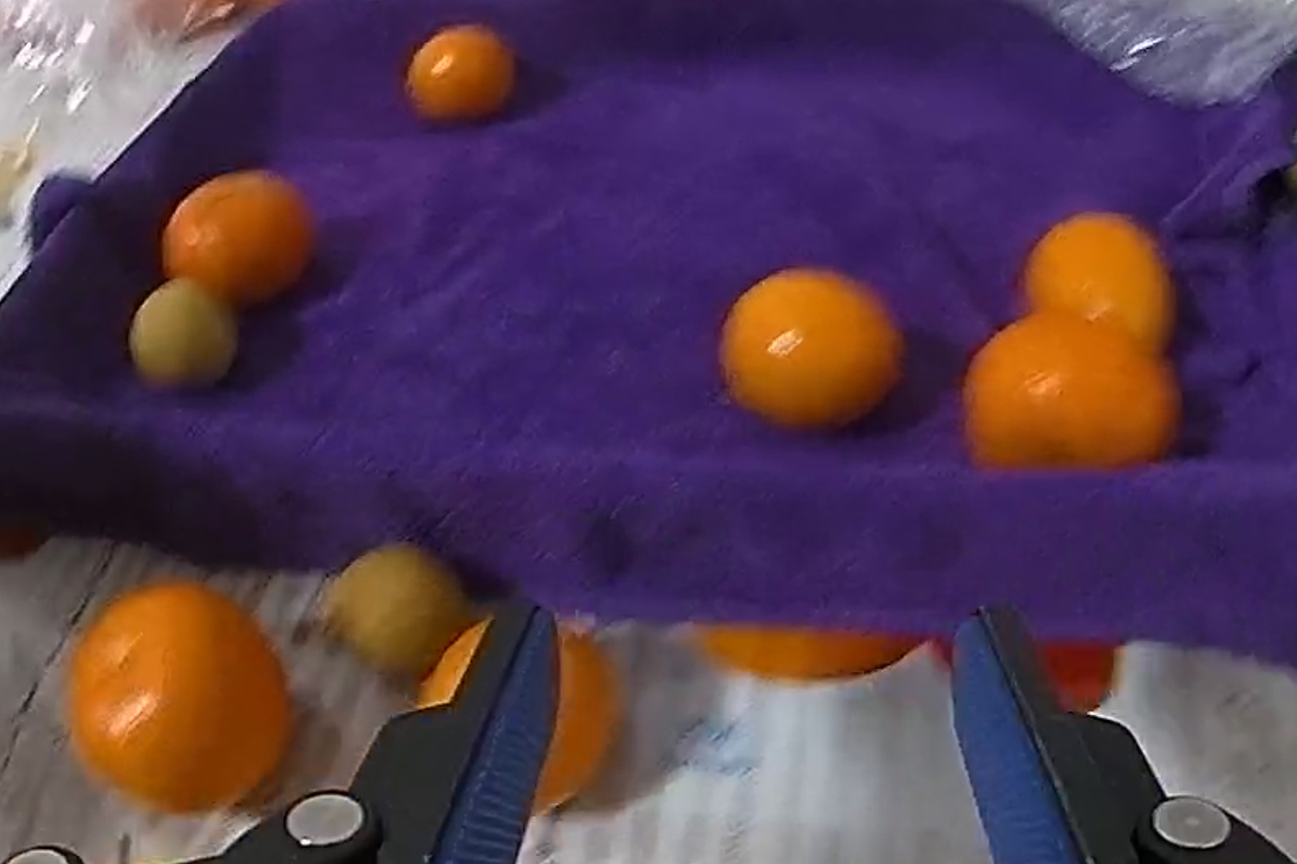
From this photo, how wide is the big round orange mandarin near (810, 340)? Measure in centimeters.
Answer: Somewhere near 3.7 cm.
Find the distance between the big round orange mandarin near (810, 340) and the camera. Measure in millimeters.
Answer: Looks like 199 mm.
